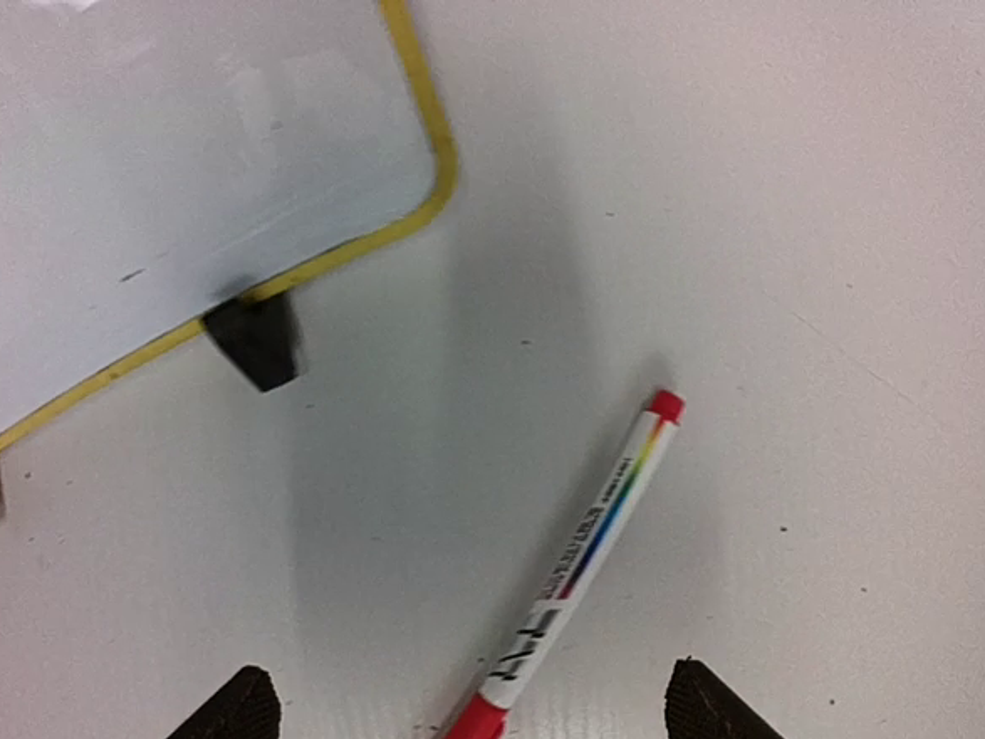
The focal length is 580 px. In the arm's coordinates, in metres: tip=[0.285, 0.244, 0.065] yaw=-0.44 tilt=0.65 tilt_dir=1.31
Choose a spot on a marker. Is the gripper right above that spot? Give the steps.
Marker: pixel (569, 580)
Spot straight below the gripper: (510, 621)
Gap right in the picture ~ 0.017 m
Gap up in the picture ~ 0.013 m
Picture right, in the arm's axes = (cos(yaw), sin(yaw)) = (cos(-0.44), sin(-0.44)) = (0.905, -0.426)
Picture up, in the arm's axes = (-sin(yaw), cos(yaw)) = (0.426, 0.905)
Move = gap right * picture right + gap up * picture up = 0.017 * (0.905, -0.426) + 0.013 * (0.426, 0.905) = (0.021, 0.005) m
Goal = tip + move = (0.285, 0.244) + (0.021, 0.005) = (0.306, 0.249) m
Length of the move = sqrt(0.021**2 + 0.005**2) = 0.022 m
Lined up (within 0.02 m)? 0.022 >= 0.02, so no
